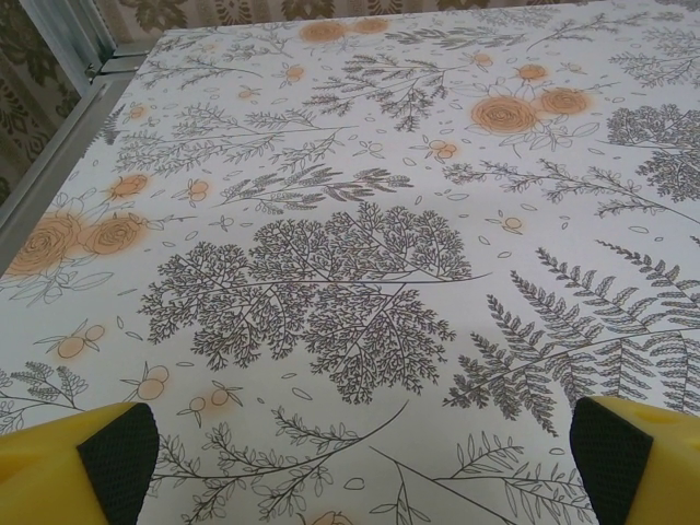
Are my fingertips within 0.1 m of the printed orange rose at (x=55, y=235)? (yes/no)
No

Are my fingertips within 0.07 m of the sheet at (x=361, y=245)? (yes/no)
No

